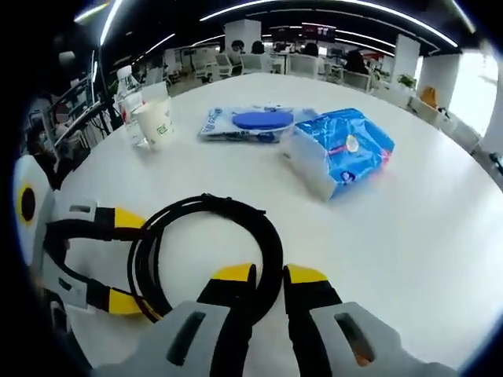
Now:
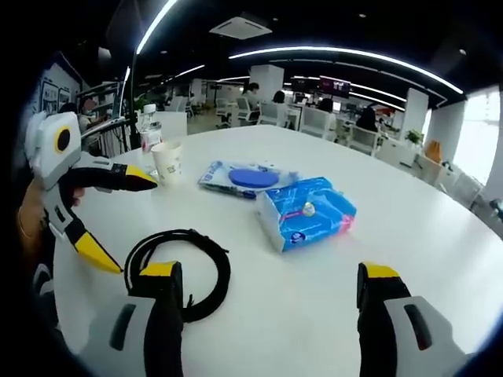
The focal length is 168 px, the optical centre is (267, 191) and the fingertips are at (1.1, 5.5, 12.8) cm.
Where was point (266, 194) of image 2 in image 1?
[298, 129]
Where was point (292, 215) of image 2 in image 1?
[336, 151]
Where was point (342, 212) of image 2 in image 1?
[380, 146]
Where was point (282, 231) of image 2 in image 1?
[330, 171]
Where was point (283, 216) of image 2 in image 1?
[328, 152]
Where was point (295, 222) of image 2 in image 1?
[340, 159]
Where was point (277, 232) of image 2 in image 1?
[325, 173]
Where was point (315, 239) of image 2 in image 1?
[362, 178]
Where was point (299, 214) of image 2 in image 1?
[343, 150]
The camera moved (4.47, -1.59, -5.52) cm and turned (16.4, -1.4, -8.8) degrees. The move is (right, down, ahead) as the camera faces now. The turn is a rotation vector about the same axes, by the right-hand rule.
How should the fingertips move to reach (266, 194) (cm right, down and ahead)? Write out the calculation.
Same point in image 1: (298, 129)
Lens distortion: small
With the camera's turn undone = (298, 129) rotated by (-16.4, 1.4, 8.8) degrees = (306, 185)
Shift in x = 306 - 266 = 40 px
Pixels from centre = 306 - 267 = 39 px
Depth = (focal length · move right - pixels from centre · move ahead) / shift = (168 · 4.47 - 39 · (-5.52)) / 40 = (750.96 - (-215.28)) / 40 = 966.24 / 40 = 24.2 cm
Right of the camera = (x - centre x) · depth / focal length = (266 - 267) · 24.2 / 168 = -0.1 cm
Down from the camera = (y - centre y) · depth / focal length = (194 - 191) · 24.2 / 168 = 0.4 cm
Offset = (right, down, depth) - fingertips = (-0.1, 0.4, 24.2) - (1.1, 5.5, 12.8) = (-1.2, -5.1, 11.4) cm
Between the fingers? no
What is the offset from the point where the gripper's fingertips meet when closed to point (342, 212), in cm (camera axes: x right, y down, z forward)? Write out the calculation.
Same point in image 1: (380, 146)
Lens distortion: too large to triangulate
Estimated depth ≈ 23.9 cm
Right of the camera ≈ 11.5 cm
Down from the camera ≈ 3.2 cm
Offset = (right, down, depth) - fingertips = (11.5, 3.2, 23.9) - (1.1, 5.5, 12.8) = (10.4, -2.3, 11.1) cm
Between the fingers? no
